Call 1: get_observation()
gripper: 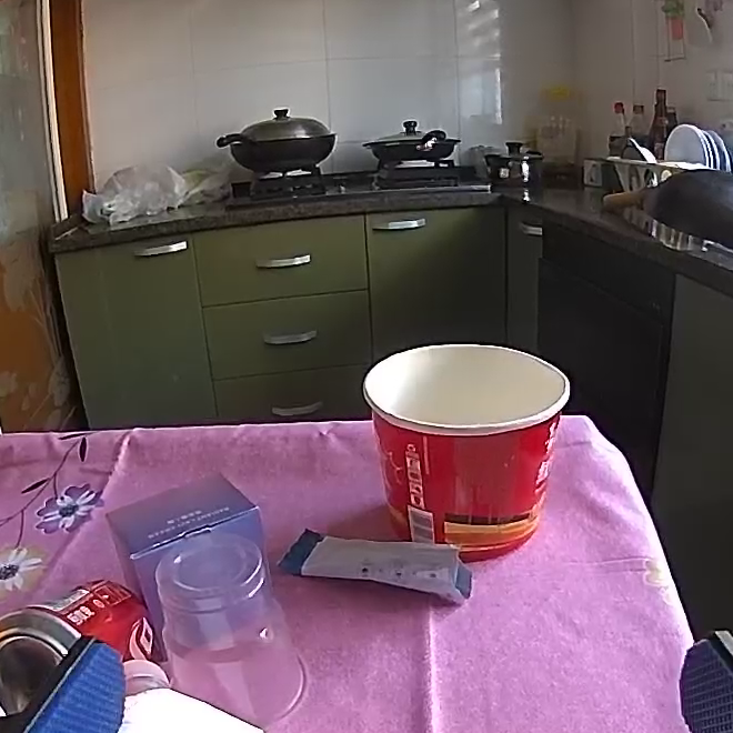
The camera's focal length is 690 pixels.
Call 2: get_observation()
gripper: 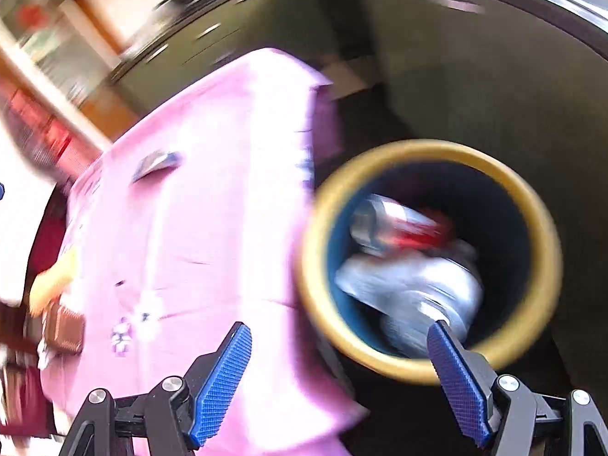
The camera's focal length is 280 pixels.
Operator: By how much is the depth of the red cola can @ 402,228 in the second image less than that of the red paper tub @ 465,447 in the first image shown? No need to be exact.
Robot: 11 cm
